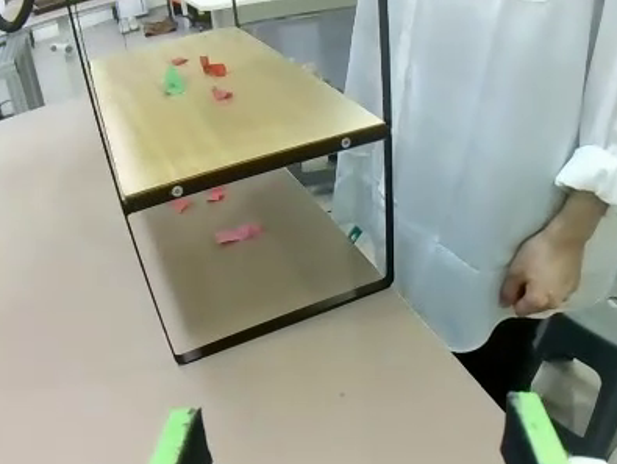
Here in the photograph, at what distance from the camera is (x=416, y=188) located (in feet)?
2.165

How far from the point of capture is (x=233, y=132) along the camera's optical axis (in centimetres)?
42.9

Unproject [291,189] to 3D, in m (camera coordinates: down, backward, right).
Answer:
(-0.051, -0.673, -0.021)

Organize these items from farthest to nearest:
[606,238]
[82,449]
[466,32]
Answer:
[606,238]
[466,32]
[82,449]

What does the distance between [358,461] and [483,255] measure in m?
0.339

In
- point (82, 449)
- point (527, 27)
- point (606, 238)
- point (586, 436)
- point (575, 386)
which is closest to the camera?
point (82, 449)

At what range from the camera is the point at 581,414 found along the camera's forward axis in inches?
47.53

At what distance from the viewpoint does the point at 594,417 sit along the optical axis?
1.068 meters

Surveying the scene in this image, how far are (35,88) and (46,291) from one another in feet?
7.669

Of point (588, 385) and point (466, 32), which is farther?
point (588, 385)

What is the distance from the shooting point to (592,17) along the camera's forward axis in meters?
0.451

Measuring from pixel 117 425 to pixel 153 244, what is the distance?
0.791ft

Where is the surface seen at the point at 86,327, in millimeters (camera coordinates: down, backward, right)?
(89, -500, -211)

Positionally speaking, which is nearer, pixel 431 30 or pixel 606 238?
pixel 431 30

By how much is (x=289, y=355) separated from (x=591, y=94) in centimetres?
37.6

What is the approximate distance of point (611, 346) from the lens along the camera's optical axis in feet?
3.108

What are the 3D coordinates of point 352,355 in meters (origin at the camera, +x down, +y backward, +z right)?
(0.100, -0.447, 0.035)

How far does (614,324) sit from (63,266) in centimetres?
95.8

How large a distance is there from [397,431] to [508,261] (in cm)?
32.1

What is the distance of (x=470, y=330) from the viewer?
2.244ft

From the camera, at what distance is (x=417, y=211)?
0.670 meters

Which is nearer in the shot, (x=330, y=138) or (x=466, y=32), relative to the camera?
(x=330, y=138)

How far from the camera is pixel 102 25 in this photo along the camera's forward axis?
490.2 cm
